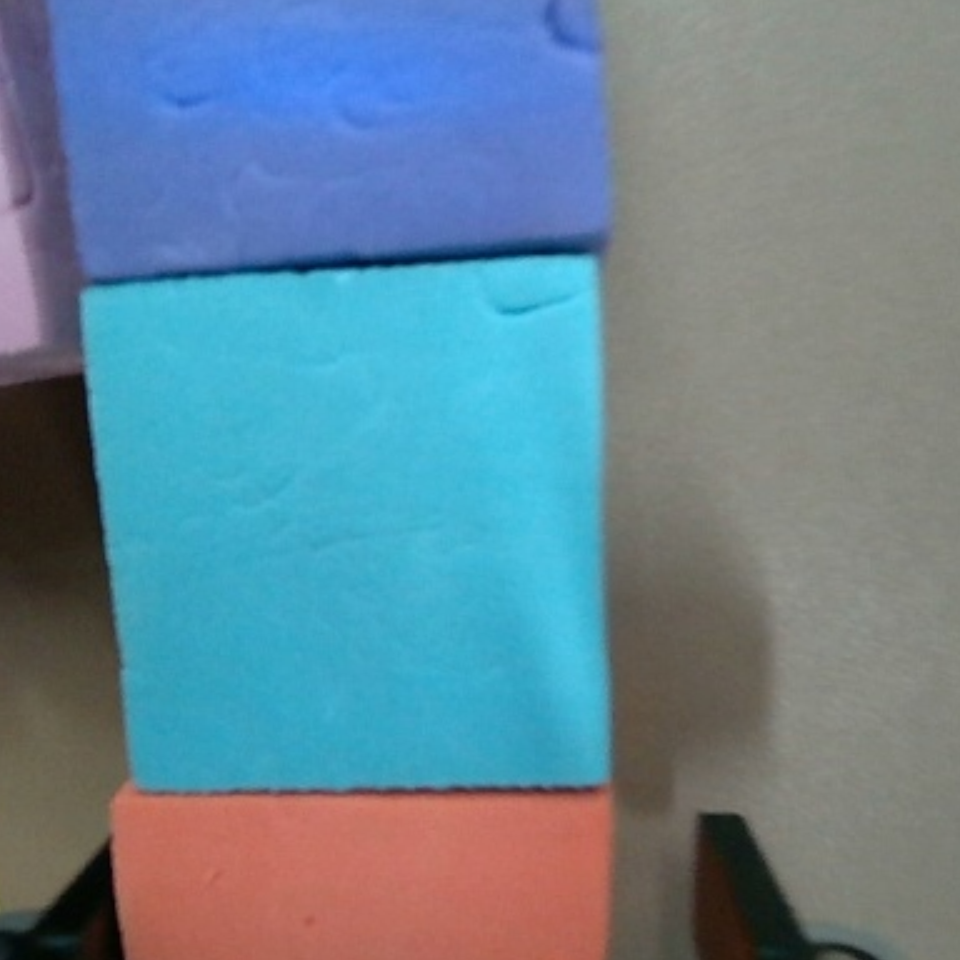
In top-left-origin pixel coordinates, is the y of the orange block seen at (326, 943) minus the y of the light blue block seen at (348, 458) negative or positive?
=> positive
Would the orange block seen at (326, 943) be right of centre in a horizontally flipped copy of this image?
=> yes
